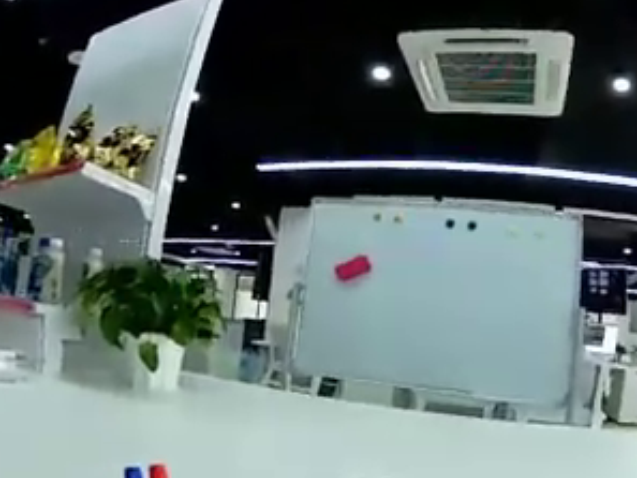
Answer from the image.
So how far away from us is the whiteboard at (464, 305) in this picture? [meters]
Somewhere near 1.354 meters.
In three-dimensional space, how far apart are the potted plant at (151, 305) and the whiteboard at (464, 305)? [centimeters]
Close to 89.0 centimeters.
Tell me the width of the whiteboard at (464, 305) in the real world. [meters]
Somewhere near 0.583 meters.
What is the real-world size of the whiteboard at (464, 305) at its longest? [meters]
Around 0.876 meters long.
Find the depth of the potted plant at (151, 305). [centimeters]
Its depth is about 87.8 centimeters.
